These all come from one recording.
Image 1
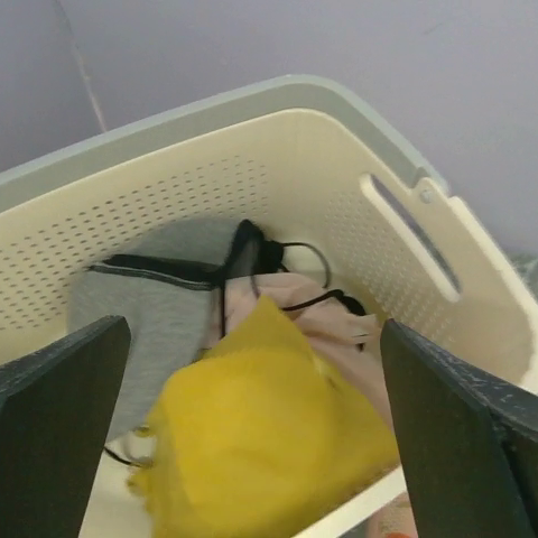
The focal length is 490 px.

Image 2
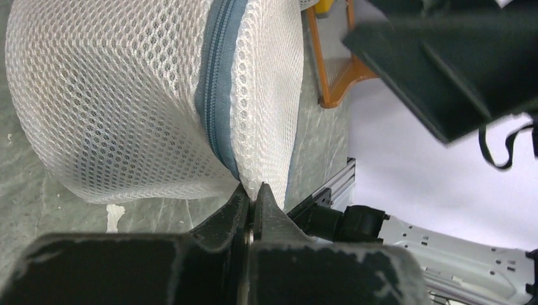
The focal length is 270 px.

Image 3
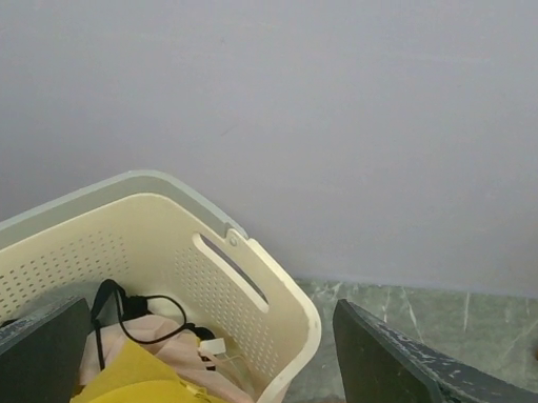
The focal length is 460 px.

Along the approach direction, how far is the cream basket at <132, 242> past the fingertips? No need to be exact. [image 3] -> 25 cm
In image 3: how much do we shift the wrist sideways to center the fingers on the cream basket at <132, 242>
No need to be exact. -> left: 10 cm
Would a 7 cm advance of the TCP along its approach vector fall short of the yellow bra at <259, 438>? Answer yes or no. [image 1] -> no
